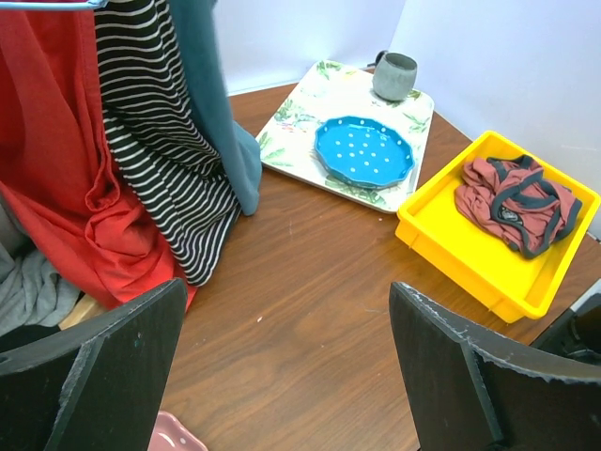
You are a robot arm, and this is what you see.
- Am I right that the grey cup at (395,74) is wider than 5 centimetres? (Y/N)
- Y.
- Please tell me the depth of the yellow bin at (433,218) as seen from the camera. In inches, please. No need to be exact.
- ~26 inches.
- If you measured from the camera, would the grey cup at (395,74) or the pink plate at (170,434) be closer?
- The pink plate.
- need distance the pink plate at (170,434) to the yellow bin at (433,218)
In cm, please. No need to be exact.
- ~52 centimetres.
